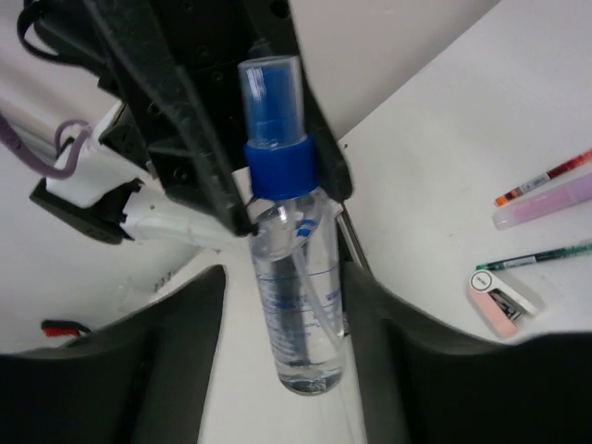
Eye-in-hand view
Q: Tell me the distance from the viewpoint to the point at [30, 211].
A: 73.4 cm
Q: Could you estimate how far the point at [117, 250] is from the camera?
A: 84.5 cm
Q: Which is closer: the point at [415, 21], the point at [144, 69]?
A: the point at [144, 69]
Q: depth from camera for the point at [450, 339]
A: 7.2 cm
Q: If I'm looking through this camera, how far away is the point at [368, 169]?
A: 61.6 cm
Q: Depth to the point at [406, 422], please.
A: 6.9 cm
Q: The point at [30, 211] and the point at [450, 339]: distance?
A: 87.7 cm
